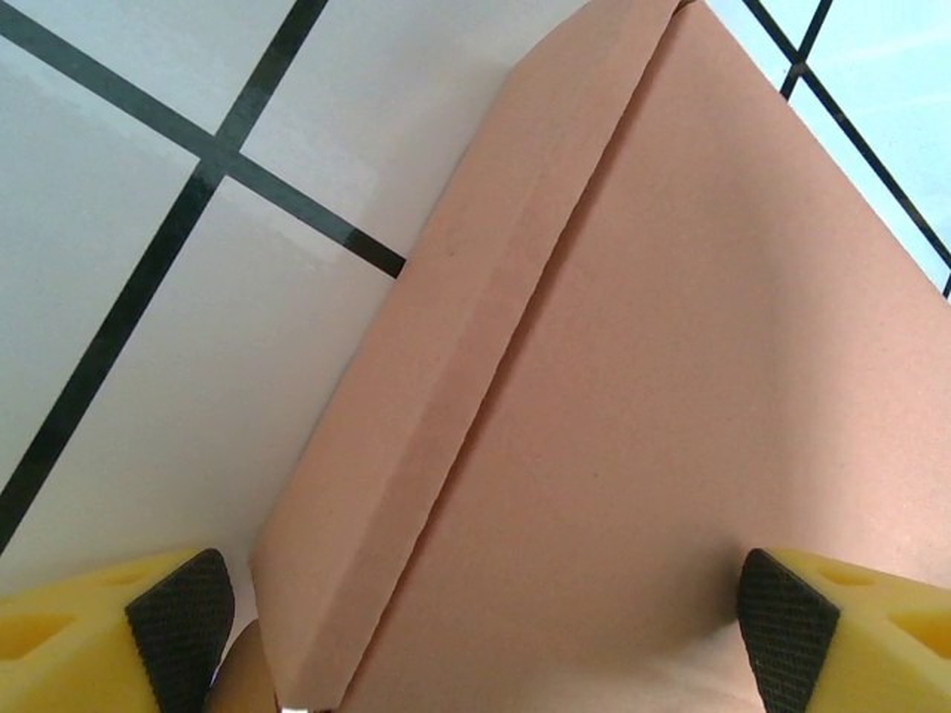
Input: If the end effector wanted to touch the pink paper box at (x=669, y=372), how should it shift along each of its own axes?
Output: 2.7 cm right, then 3.3 cm up, then 0.7 cm forward
